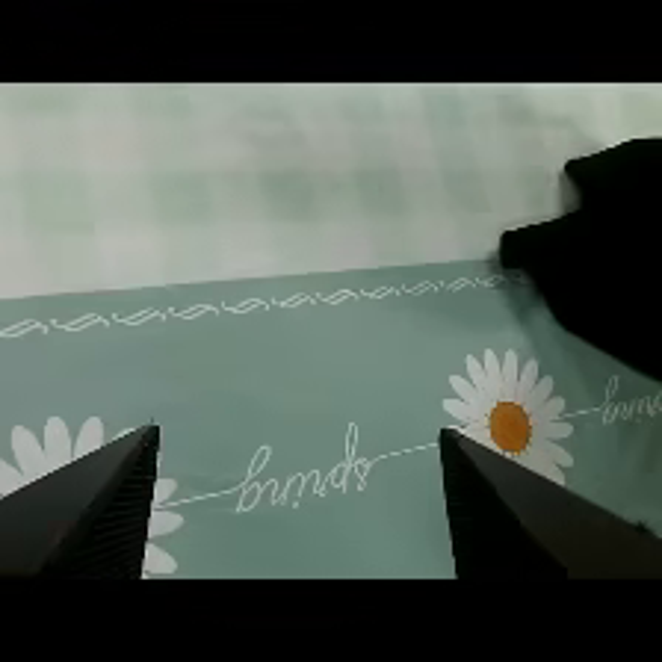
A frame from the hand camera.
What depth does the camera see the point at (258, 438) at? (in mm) 437mm.
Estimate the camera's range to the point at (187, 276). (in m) 0.446m.
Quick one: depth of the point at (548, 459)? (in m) 0.528m.
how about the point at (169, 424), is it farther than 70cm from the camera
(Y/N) N.
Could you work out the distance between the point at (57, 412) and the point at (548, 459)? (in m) 0.348m.
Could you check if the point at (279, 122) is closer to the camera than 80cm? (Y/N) Y.
